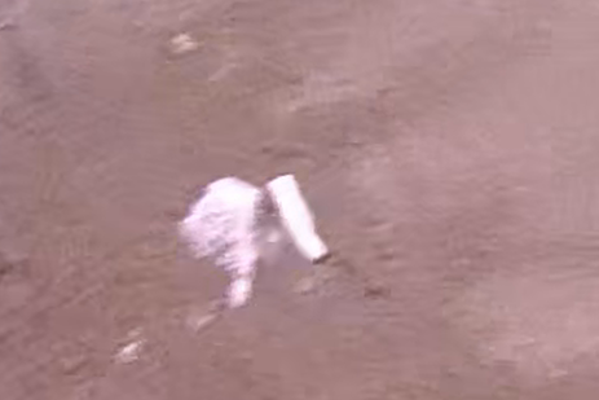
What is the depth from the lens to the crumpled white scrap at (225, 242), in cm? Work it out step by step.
Opposite edges: (232, 176), (230, 307)
Physical size across the line of sight ≈ 6.3 cm
Size in pixels = √((232 − 230)² + (307 − 176)²) = 131 px
Focal length ≈ 1000 px
Depth = focal length × physical size / size in pixels = 1000 × 6.3 / 131 = 48.1 cm
